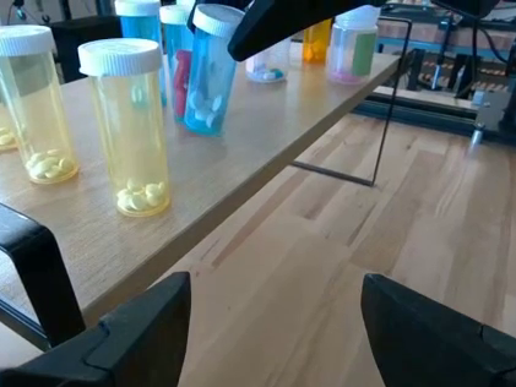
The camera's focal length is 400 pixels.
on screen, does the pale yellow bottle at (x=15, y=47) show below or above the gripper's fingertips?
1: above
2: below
1
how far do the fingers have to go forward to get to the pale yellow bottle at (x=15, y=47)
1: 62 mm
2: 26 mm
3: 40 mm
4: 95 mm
1
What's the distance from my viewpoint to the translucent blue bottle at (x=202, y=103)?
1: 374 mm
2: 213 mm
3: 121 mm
2
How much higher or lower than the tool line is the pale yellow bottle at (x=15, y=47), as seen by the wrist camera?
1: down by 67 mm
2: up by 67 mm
2
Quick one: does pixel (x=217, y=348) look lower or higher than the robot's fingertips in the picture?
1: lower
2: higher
1
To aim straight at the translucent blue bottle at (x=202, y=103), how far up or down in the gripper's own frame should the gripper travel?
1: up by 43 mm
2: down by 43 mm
1
